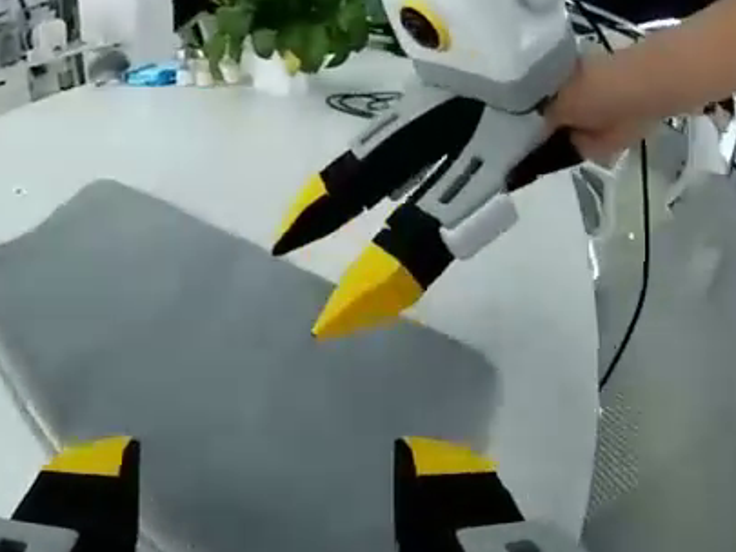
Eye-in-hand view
Camera distance of the spot at pixel (x=304, y=20)? 544 mm
how far apart the grey towel @ (x=206, y=391) and the green plant @ (x=289, y=8) 629 mm
Please tell me the depth of the green plant @ (x=289, y=8) as seen from the camera. 536 mm
Check if the spot at pixel (x=358, y=542) is closer to camera than the spot at pixel (x=489, y=400). (yes/no) yes
Depth to the grey towel @ (x=206, y=391), please. 183 mm
From where the camera is, is the spot at pixel (x=211, y=113) the more distant one compared to the spot at pixel (x=537, y=460)? (yes/no) yes
Give me the range from the camera to the spot at pixel (x=360, y=155). 196 mm
How far is the spot at pixel (x=411, y=197) from me, looking through this camera? 164 mm
